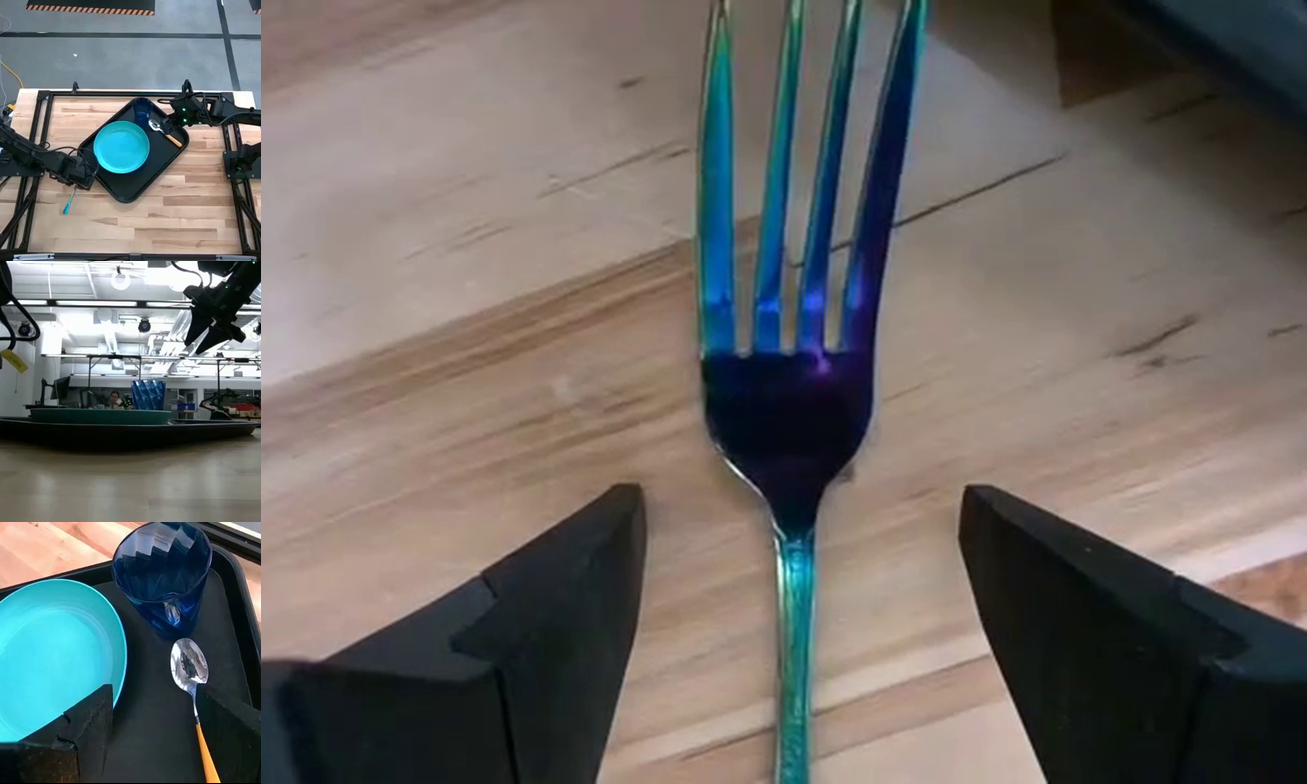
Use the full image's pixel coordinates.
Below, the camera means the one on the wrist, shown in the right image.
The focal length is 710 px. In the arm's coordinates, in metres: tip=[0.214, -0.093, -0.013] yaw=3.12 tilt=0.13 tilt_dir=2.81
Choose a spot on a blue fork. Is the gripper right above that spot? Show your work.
Blue fork: at (791, 409)
Where the gripper would land: (814, 519)
Offset right in the picture ≈ -0.005 m
Offset up in the picture ≈ 0.023 m
Picture right, in the arm's axes = (cos(yaw), sin(yaw)) = (cos(3.12), sin(3.12)) = (-1.000, 0.022)
Picture up, in the arm's axes = (-sin(yaw), cos(yaw)) = (-0.022, -1.000)
Move = offset right × picture right + offset up × picture up = -0.005 × (-1.000, 0.022) + 0.023 × (-0.022, -1.000) = (0.004, -0.023) m
Target = tip + move = (0.214, -0.093) + (0.004, -0.023) = (0.218, -0.116) m
Length of the move = √(0.004² + (-0.023)²) = 0.023 m
Lined up (within 0.02 m)? 0.023 ≥ 0.02, so no
